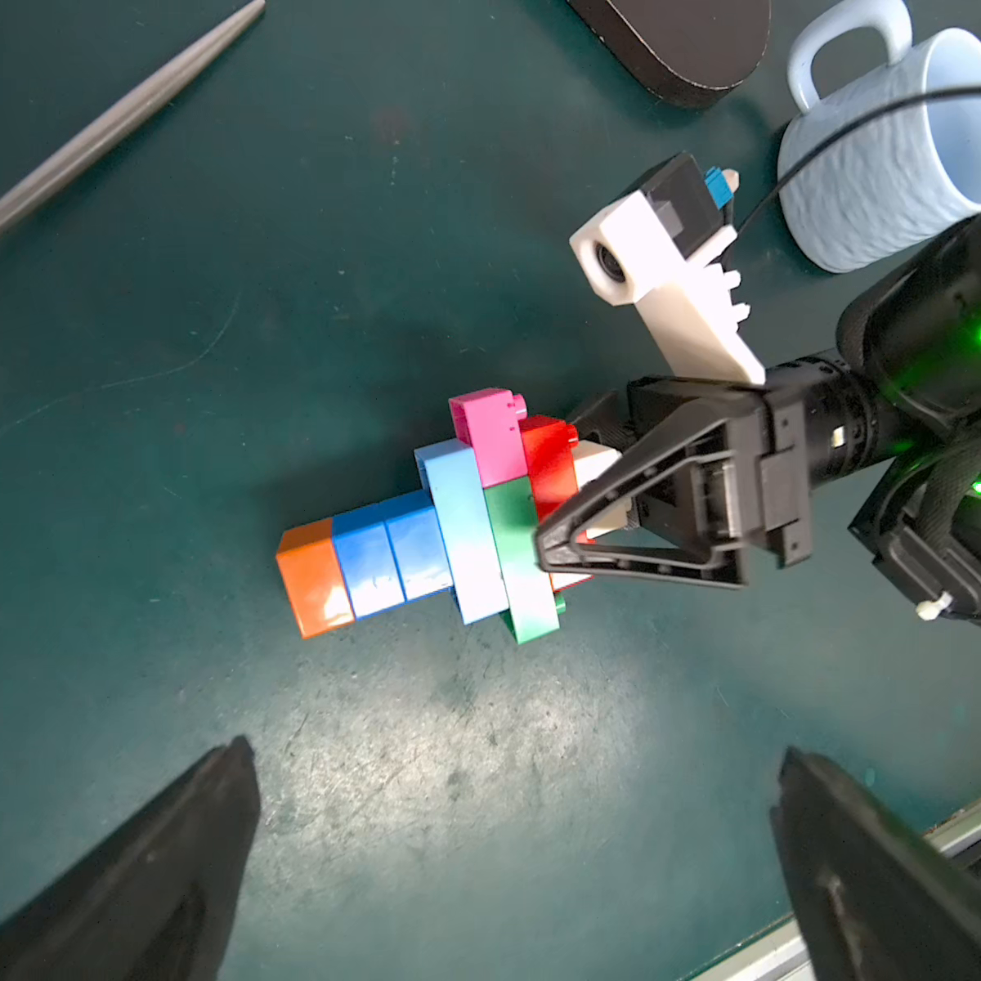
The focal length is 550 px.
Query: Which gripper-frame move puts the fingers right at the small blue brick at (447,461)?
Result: left 2.7 centimetres, up 0.1 centimetres and forward 12.2 centimetres
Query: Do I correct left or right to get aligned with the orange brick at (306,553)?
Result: left
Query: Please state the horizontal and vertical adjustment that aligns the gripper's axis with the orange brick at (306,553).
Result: left 7.5 centimetres and down 2.1 centimetres
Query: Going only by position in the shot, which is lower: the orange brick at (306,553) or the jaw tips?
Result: the jaw tips
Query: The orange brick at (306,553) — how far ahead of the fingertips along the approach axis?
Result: 9.8 centimetres
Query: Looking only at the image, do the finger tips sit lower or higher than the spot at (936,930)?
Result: higher
